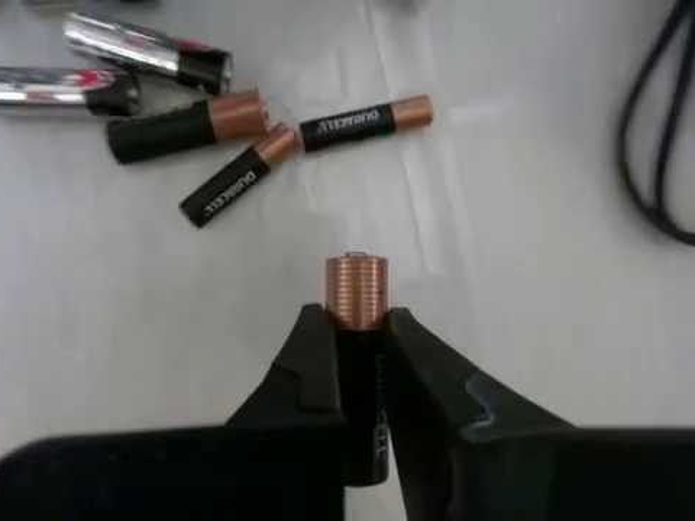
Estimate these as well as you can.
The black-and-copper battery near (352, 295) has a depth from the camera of 9.9 centimetres.
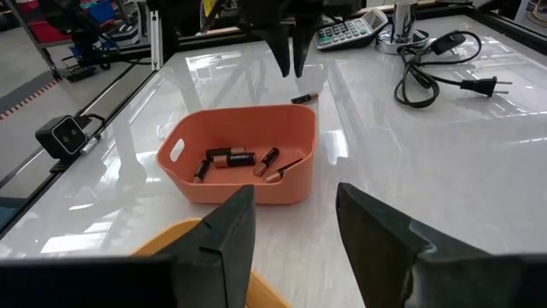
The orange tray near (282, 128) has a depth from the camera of 31.8 centimetres.
